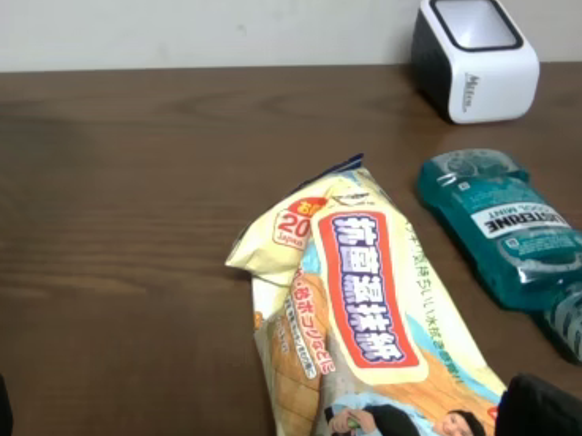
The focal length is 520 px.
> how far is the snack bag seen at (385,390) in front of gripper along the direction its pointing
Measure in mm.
91 millimeters.
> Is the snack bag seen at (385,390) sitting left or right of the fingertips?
Right.
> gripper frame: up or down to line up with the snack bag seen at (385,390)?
Down.
